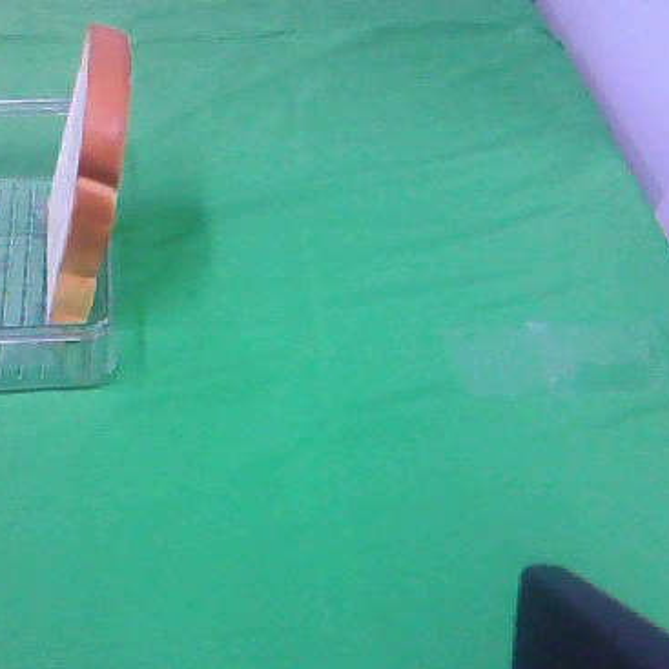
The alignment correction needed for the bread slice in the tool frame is 1.9 inches to the left and 1.0 inches up.
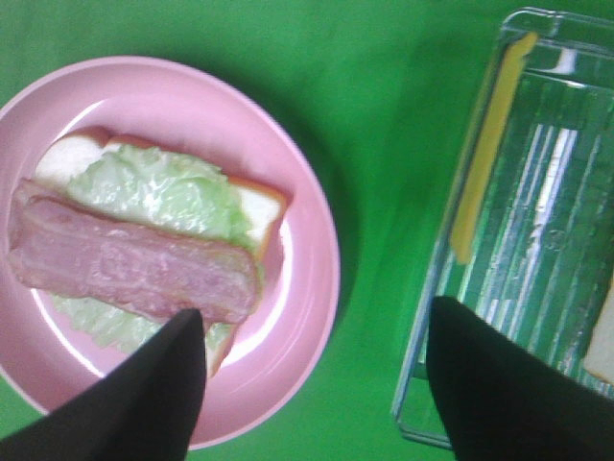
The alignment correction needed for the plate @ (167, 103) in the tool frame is 2.8 inches to the left and 1.4 inches up.
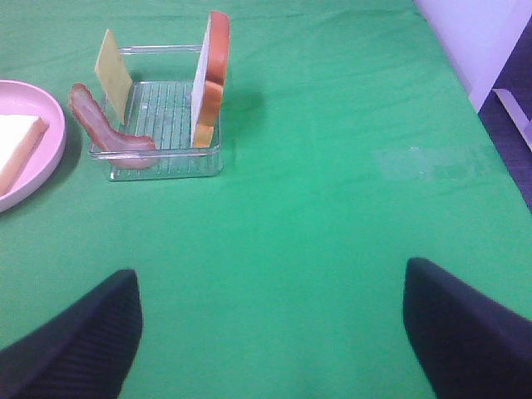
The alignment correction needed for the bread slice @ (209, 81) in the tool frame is 1.9 inches to the left and 0.9 inches up.
